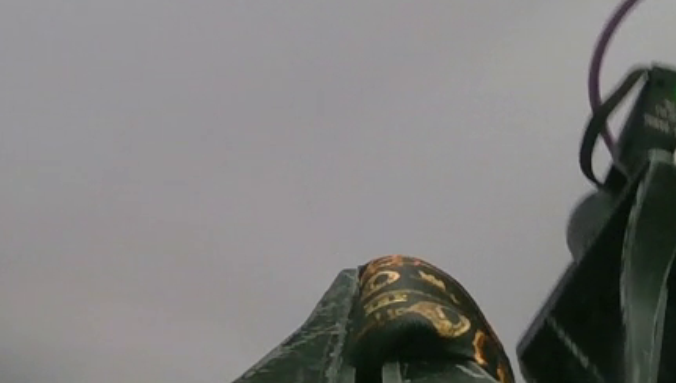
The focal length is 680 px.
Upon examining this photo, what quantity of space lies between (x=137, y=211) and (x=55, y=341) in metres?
0.223

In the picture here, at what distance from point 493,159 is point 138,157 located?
0.400 meters

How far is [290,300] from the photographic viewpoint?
0.841m

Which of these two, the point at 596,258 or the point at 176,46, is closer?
the point at 596,258

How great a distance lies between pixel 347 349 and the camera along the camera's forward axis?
0.097 m

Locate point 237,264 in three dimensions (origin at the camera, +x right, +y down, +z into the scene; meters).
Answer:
(-0.120, 0.088, 0.823)

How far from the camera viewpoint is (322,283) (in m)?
0.830

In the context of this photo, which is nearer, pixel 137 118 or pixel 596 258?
pixel 596 258

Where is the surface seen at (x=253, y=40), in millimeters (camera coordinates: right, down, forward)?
(-88, -159, 715)

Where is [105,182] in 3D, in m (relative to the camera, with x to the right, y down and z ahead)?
(-0.264, -0.010, 0.787)

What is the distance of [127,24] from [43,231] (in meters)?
0.275

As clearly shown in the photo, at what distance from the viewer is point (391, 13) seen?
0.698 metres

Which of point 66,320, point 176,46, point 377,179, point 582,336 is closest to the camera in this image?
point 582,336

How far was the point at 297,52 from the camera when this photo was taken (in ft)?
2.357

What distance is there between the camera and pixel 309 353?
0.094 m

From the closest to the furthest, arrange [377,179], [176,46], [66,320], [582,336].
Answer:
[582,336]
[176,46]
[377,179]
[66,320]

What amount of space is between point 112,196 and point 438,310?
2.419ft

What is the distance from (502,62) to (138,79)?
0.390 metres

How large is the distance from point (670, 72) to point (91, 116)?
0.613 meters

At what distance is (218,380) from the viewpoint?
892 mm

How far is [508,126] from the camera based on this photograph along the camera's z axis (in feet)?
2.434

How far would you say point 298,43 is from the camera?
71.4 centimetres

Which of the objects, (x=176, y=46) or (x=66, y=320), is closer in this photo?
(x=176, y=46)
